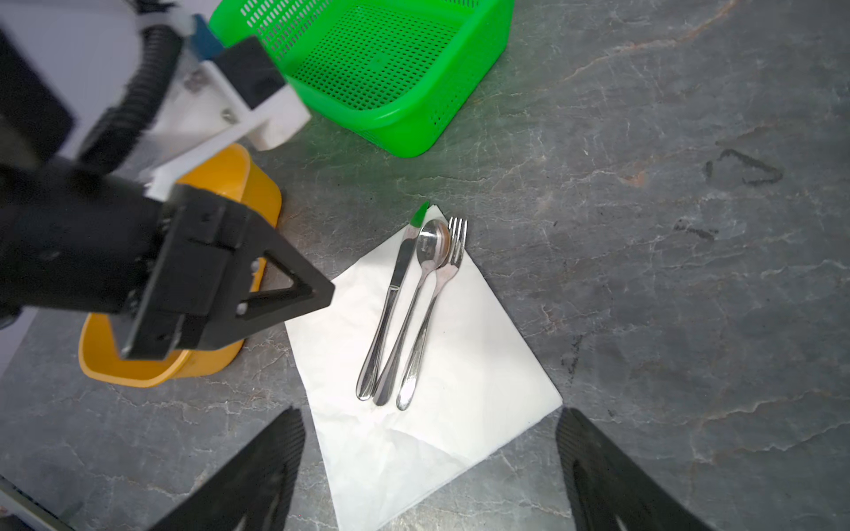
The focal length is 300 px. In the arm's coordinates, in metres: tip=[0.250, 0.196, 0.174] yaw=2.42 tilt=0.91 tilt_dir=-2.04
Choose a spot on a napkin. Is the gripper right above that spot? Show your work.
Napkin: at (394, 454)
Going straight down, the gripper lands at: (488, 404)
Offset right in the image ≈ -0.077 m
Offset up in the image ≈ -0.035 m
Image right, in the arm's axes = (cos(yaw), sin(yaw)) = (cos(2.42), sin(2.42)) = (-0.751, 0.661)
Image up, in the arm's axes = (-sin(yaw), cos(yaw)) = (-0.661, -0.751)
Move = offset right * image right + offset up * image up = -0.077 * (-0.751, 0.661) + (-0.035) * (-0.661, -0.751) = (0.081, -0.025) m
Target = tip + move = (0.250, 0.196) + (0.081, -0.025) = (0.331, 0.171) m
Length of the move = sqrt(0.081^2 + (-0.025)^2) = 0.085 m
Lined up (within 0.02 m)? 0.085 >= 0.02, so no
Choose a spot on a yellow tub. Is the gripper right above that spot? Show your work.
Yellow tub: at (249, 186)
Going straight down, the gripper lands at: (488, 404)
Offset right in the image ≈ -0.225 m
Offset up in the image ≈ 0.196 m
Image right, in the arm's axes = (cos(yaw), sin(yaw)) = (cos(2.42), sin(2.42)) = (-0.751, 0.661)
Image up, in the arm's axes = (-sin(yaw), cos(yaw)) = (-0.661, -0.751)
Move = offset right * image right + offset up * image up = -0.225 * (-0.751, 0.661) + 0.196 * (-0.661, -0.751) = (0.039, -0.296) m
Target = tip + move = (0.250, 0.196) + (0.039, -0.296) = (0.289, -0.100) m
Length of the move = sqrt(0.039^2 + (-0.296)^2) = 0.299 m
Lined up (within 0.02 m)? 0.299 >= 0.02, so no
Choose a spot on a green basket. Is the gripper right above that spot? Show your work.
Green basket: at (385, 65)
Going straight down, the gripper lands at: (488, 404)
Offset right in the image ≈ -0.103 m
Offset up in the image ≈ 0.389 m
Image right, in the arm's axes = (cos(yaw), sin(yaw)) = (cos(2.42), sin(2.42)) = (-0.751, 0.661)
Image up, in the arm's axes = (-sin(yaw), cos(yaw)) = (-0.661, -0.751)
Move = offset right * image right + offset up * image up = -0.103 * (-0.751, 0.661) + 0.389 * (-0.661, -0.751) = (-0.180, -0.360) m
Target = tip + move = (0.250, 0.196) + (-0.180, -0.360) = (0.070, -0.164) m
Length of the move = sqrt((-0.180)^2 + (-0.360)^2) = 0.402 m
Lined up (within 0.02 m)? 0.402 >= 0.02, so no
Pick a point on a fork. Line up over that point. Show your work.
Fork: at (446, 271)
Going straight down, the gripper lands at: (488, 404)
Offset right in the image ≈ -0.029 m
Offset up in the image ≈ 0.105 m
Image right, in the arm's axes = (cos(yaw), sin(yaw)) = (cos(2.42), sin(2.42)) = (-0.751, 0.661)
Image up, in the arm's axes = (-sin(yaw), cos(yaw)) = (-0.661, -0.751)
Move = offset right * image right + offset up * image up = -0.029 * (-0.751, 0.661) + 0.105 * (-0.661, -0.751) = (-0.048, -0.098) m
Target = tip + move = (0.250, 0.196) + (-0.048, -0.098) = (0.202, 0.098) m
Length of the move = sqrt((-0.048)^2 + (-0.098)^2) = 0.109 m
Already lined up (within 0.02 m)? 0.109 >= 0.02, so no
